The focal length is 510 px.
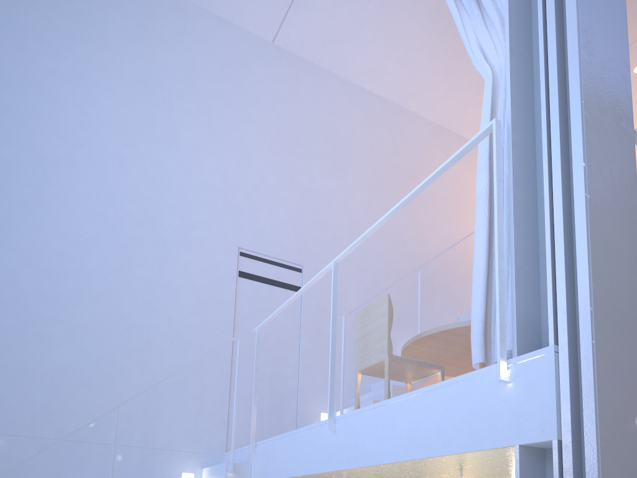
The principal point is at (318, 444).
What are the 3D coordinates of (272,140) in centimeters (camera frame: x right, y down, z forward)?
(-25, -166, 280)

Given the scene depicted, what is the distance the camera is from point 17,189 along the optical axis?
2.18m

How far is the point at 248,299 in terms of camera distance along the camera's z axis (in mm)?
2638

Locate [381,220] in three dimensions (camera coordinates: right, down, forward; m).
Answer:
(0.17, -0.60, 1.36)

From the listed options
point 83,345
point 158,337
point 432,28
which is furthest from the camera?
point 432,28

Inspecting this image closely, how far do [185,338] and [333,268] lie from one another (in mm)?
1102

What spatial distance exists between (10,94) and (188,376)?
1404 millimetres

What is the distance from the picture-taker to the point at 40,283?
2.18m

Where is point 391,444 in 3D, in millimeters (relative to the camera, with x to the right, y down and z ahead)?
(181, -2, 1268)

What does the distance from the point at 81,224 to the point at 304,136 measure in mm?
1393

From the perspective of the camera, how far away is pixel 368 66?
118 inches

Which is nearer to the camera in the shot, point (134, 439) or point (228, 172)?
point (134, 439)

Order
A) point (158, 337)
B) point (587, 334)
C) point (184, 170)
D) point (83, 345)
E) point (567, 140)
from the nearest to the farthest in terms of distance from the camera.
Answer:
point (587, 334)
point (567, 140)
point (83, 345)
point (158, 337)
point (184, 170)

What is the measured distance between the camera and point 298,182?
285 cm

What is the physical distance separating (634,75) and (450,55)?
1.11m

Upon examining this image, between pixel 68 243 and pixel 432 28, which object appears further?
pixel 432 28

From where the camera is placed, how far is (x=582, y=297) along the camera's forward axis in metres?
0.84

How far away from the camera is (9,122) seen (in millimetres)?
2199

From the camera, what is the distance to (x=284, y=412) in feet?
8.72

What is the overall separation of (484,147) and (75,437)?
1.85 metres

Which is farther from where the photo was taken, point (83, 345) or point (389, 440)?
point (83, 345)

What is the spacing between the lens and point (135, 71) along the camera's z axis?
2.49 meters

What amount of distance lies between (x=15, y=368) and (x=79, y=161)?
39.6 inches
